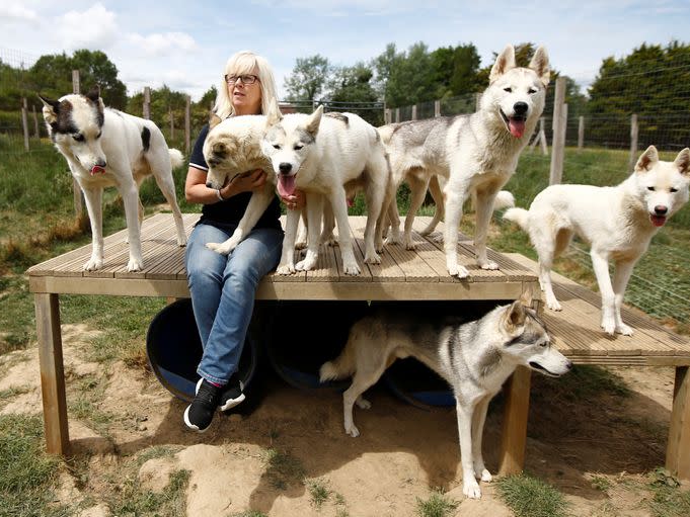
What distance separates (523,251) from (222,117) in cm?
576

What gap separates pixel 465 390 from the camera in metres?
3.04

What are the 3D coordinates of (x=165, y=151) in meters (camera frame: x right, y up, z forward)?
(-1.44, 0.86, 4.05)

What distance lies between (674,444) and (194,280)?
3186 millimetres

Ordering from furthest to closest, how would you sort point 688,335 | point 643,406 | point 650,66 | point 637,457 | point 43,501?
point 650,66
point 688,335
point 643,406
point 637,457
point 43,501

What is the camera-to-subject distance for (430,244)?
435 cm

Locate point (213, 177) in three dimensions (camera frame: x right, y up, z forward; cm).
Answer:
(-77, 48, 296)

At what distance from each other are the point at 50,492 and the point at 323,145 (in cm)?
263

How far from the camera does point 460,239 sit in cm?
492

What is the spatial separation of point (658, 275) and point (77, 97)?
21.3 feet

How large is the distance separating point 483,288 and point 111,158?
2441mm

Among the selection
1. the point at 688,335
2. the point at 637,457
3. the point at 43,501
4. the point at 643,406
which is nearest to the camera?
the point at 43,501

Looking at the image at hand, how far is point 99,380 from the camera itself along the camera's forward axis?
4292 millimetres

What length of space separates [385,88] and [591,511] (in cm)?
4262

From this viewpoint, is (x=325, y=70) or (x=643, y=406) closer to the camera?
(x=643, y=406)

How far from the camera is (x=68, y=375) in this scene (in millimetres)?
4322

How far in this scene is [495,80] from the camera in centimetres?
306

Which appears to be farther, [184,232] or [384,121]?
[384,121]

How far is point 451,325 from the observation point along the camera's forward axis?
11.0 feet

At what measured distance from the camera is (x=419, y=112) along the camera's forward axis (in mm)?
13899

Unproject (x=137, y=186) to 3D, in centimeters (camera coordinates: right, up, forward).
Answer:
(-152, 53, 370)

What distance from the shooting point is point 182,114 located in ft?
71.4

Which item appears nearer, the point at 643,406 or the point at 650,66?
the point at 643,406
